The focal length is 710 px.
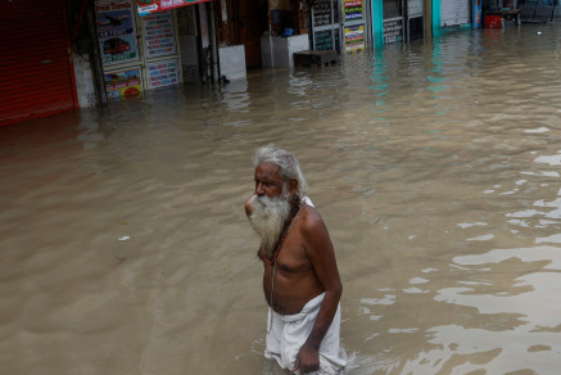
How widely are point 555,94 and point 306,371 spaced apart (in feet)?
30.9

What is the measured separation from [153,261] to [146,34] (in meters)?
9.31

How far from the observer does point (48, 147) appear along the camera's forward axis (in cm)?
994

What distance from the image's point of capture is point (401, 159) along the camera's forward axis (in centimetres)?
835

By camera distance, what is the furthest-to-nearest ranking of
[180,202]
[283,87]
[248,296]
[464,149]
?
1. [283,87]
2. [464,149]
3. [180,202]
4. [248,296]

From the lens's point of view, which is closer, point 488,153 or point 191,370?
point 191,370

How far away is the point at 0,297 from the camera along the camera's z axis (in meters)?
5.32

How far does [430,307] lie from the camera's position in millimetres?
4883

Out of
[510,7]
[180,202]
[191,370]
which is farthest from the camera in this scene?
[510,7]

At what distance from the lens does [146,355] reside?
4464 mm

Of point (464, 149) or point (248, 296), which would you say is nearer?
point (248, 296)

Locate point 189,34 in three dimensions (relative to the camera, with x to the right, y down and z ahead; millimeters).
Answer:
(-1942, -3271, 14965)

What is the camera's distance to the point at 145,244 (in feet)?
20.4

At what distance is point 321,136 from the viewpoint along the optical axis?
9.66m

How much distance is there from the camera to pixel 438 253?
18.8 ft

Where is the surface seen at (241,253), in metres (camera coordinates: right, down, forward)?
(-0.33, 0.56, 6.01)

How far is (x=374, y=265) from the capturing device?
5605mm

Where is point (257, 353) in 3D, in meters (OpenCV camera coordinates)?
(-0.14, 1.04, 4.44)

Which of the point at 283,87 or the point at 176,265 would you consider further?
the point at 283,87

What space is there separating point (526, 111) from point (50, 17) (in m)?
8.16

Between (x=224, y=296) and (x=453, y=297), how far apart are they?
65.5 inches

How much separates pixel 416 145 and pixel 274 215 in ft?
18.1

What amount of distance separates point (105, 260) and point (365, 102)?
7016 millimetres
